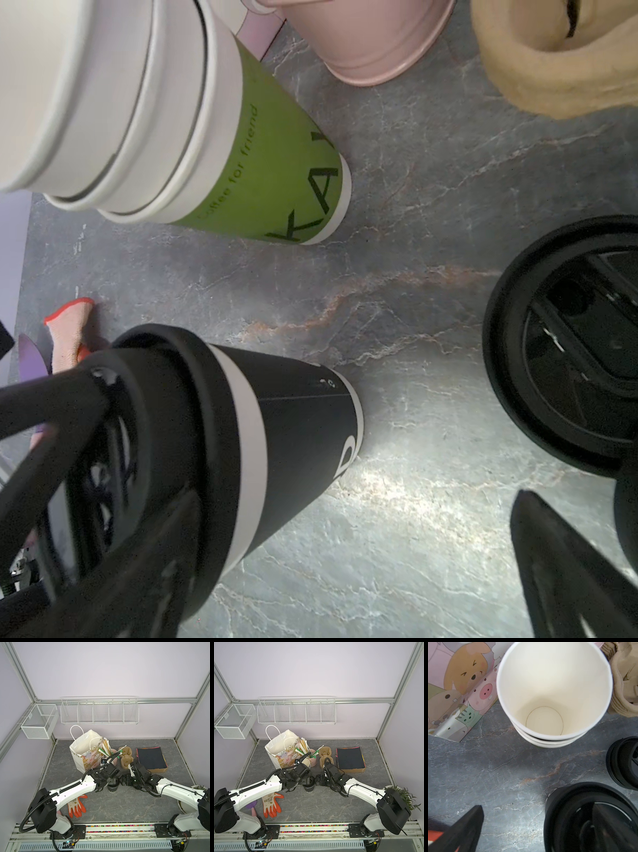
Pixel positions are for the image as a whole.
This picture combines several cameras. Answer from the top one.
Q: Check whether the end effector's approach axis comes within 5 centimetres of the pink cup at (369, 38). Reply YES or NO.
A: NO.
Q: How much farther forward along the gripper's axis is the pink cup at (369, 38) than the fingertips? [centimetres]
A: About 15.4 centimetres.
